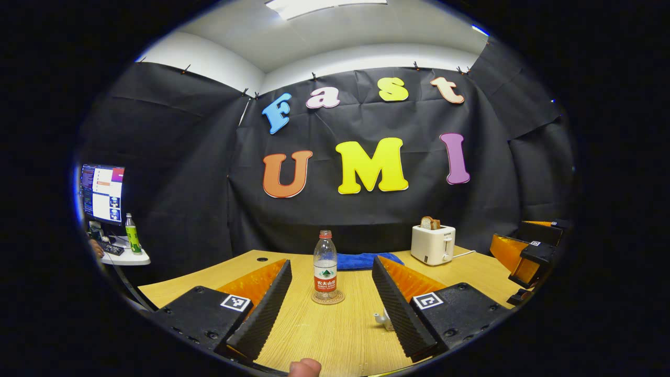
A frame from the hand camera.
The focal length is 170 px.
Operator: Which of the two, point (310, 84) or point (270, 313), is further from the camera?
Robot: Point (310, 84)
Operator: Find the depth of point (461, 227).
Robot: 0.650 meters
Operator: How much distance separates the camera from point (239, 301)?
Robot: 0.062 meters
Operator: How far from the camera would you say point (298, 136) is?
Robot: 0.908 meters
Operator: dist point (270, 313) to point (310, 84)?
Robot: 1.366 meters
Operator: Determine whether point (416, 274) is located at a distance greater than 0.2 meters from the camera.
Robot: No
